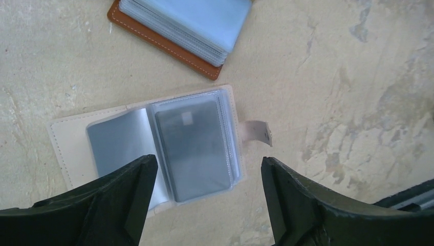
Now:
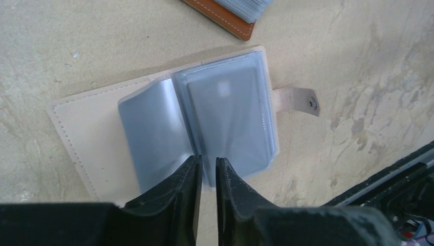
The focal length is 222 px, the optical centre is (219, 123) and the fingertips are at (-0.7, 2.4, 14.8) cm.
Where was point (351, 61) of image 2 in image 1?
[321, 100]
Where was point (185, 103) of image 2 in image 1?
[155, 128]
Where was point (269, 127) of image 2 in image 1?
[232, 154]
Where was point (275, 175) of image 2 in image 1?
[243, 199]
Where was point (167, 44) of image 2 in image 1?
[146, 81]
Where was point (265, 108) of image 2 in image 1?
[228, 137]
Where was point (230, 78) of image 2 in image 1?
[192, 109]
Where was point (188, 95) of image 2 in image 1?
[156, 121]
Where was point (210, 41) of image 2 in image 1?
[183, 79]
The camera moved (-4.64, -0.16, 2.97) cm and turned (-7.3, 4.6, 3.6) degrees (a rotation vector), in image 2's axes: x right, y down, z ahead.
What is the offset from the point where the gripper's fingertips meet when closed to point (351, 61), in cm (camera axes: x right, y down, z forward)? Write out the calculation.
Match in image 1: (321, 100)
Lens distortion: small
Corrected for the turn = (321, 100) rotated by (7.3, -4.6, -3.6) degrees = (300, 66)
Disparity in x = 300 - 351 = -51 px
Pixels from centre = 300 - 219 = 81 px
Depth = (focal length * move right - pixels from centre * move ahead) / disparity = (222 * (-4.64) - 81 * 2.97) / (-51) = (-1030.08 - 240.57) / (-51) = -1270.65 / (-51) = 24.9 cm
Right of the camera ~ 15.0 cm
Down from the camera ~ -7.1 cm
From the fingertips = (right, down, depth) - fingertips = (15.0, -7.1, 24.9) - (-0.7, 2.4, 14.8) = (15.7, -9.5, 10.1) cm
Between the fingers? no
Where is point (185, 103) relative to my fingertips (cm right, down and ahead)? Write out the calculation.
Match in image 1: (155, 128)
Lens distortion: small
Corrected for the turn = (155, 128) rotated by (7.3, -4.6, -3.6) degrees = (134, 104)
Disparity in x = 134 - 185 = -51 px
Pixels from centre = 134 - 219 = -85 px
Depth = (focal length * move right - pixels from centre * move ahead) / disparity = (222 * (-4.64) - (-85) * 2.97) / (-51) = (-1030.08 - (-252.45)) / (-51) = -777.63 / (-51) = 15.2 cm
Right of the camera = (x - centre x) * depth / focal length = (185 - 219) * 15.2 / 222 = -2.3 cm
Down from the camera = (y - centre y) * depth / focal length = (103 - 123) * 15.2 / 222 = -1.4 cm
From the fingertips = (right, down, depth) - fingertips = (-2.3, -1.4, 15.2) - (-0.7, 2.4, 14.8) = (-1.6, -3.8, 0.4) cm
Between the fingers? no
